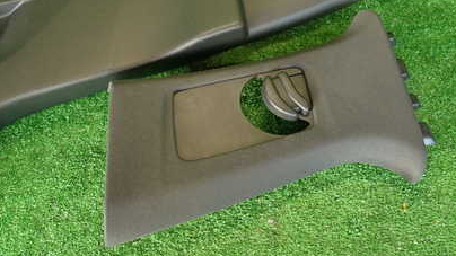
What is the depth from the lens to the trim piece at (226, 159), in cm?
55.7
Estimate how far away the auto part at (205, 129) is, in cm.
55.7
